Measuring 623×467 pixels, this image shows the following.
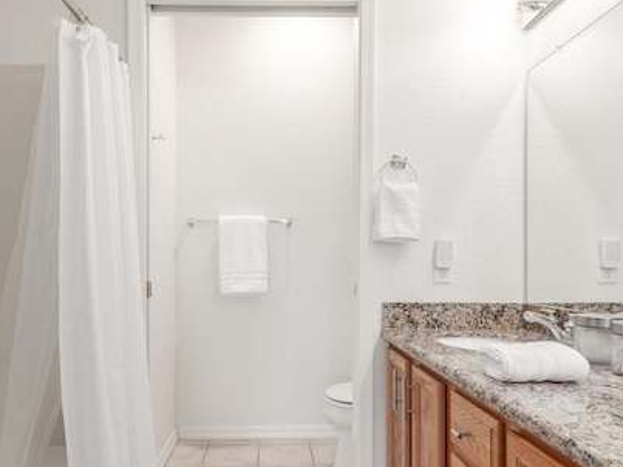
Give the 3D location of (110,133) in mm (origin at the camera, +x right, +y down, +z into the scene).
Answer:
(-610, -299, 1342)

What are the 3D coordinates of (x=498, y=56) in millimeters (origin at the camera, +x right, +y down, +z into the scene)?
(750, -715, 1972)

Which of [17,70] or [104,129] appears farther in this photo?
[17,70]

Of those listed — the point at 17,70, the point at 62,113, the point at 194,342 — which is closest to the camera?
the point at 62,113

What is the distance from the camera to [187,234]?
280cm

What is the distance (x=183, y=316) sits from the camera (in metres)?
2.78

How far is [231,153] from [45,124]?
164 cm

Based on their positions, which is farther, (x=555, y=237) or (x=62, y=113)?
(x=555, y=237)

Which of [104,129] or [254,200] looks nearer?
[104,129]

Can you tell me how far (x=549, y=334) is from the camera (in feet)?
5.81

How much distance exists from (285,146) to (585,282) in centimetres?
182

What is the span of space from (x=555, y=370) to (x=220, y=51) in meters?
2.59

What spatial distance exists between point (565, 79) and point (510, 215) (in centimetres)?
53

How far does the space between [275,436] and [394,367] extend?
143 cm

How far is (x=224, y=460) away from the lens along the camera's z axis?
2463mm

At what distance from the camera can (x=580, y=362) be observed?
3.53ft

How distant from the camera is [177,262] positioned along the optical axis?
2779 mm

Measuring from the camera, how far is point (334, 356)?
2.88m

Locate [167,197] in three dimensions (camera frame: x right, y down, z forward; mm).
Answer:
(-842, -207, 2594)

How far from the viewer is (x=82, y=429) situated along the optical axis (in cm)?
113

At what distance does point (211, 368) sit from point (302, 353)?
584 millimetres

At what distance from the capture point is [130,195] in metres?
1.46

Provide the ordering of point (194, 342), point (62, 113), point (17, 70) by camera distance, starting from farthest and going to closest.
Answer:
point (194, 342)
point (17, 70)
point (62, 113)
